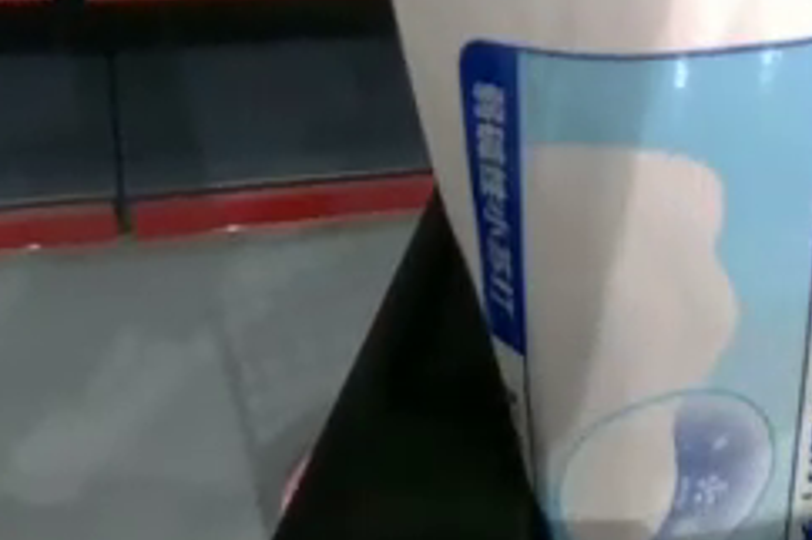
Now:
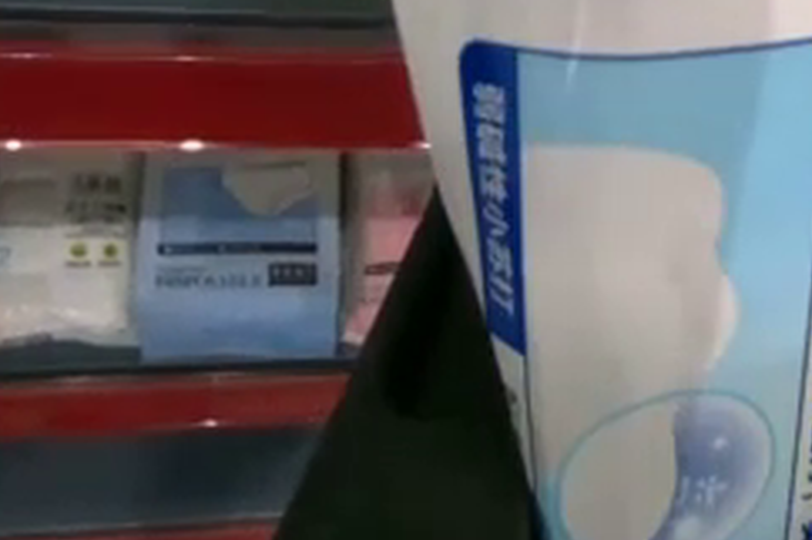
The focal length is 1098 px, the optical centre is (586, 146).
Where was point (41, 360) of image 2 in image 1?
out of view
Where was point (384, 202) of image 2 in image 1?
out of view
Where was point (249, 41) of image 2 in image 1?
out of view
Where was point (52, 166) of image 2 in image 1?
out of view
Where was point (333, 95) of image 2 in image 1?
out of view
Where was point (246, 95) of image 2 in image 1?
out of view
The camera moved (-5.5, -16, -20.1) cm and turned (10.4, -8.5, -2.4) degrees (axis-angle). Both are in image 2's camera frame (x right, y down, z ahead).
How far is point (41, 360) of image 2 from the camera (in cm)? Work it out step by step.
Match in image 1: out of view, so can't triangulate
Estimated depth ≈ 68.0 cm
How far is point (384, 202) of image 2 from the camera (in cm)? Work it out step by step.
Match in image 1: out of view, so can't triangulate
Estimated depth ≈ 72.0 cm
